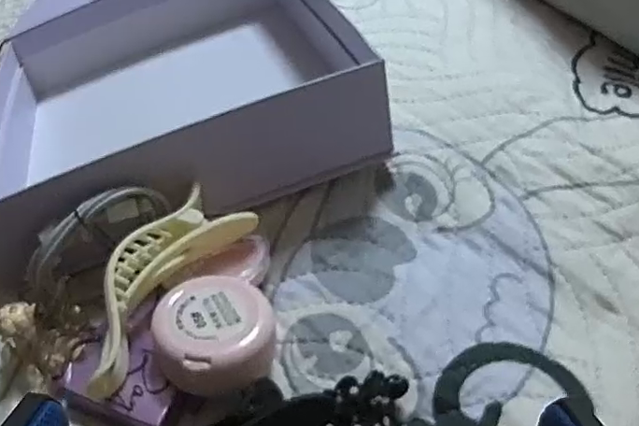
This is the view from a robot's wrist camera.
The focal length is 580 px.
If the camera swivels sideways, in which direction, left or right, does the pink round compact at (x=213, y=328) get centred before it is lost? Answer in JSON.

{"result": "left"}

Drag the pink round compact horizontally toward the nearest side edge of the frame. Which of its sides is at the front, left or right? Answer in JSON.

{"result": "left"}

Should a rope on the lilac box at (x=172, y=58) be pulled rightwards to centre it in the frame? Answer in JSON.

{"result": "yes"}

